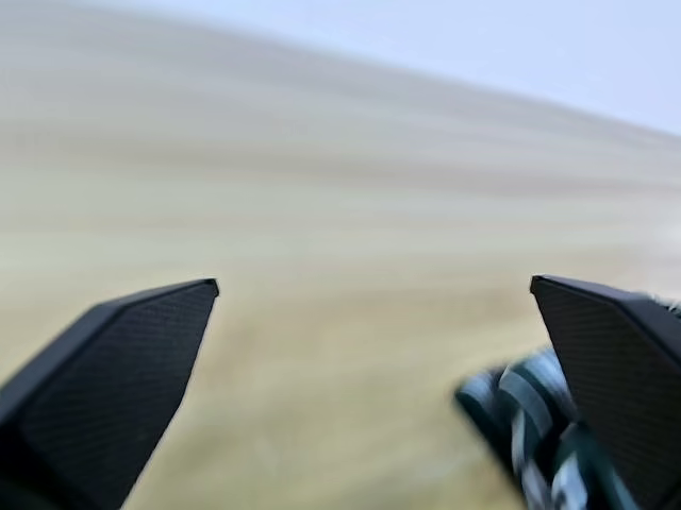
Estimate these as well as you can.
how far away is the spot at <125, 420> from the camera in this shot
2.4 in

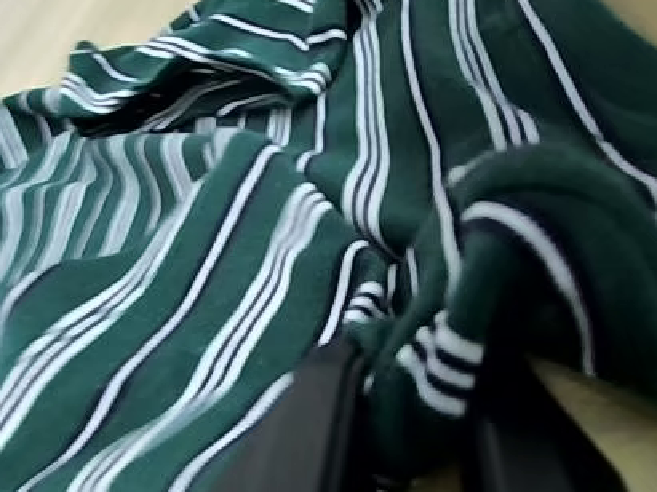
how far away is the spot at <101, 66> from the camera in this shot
10.3 in

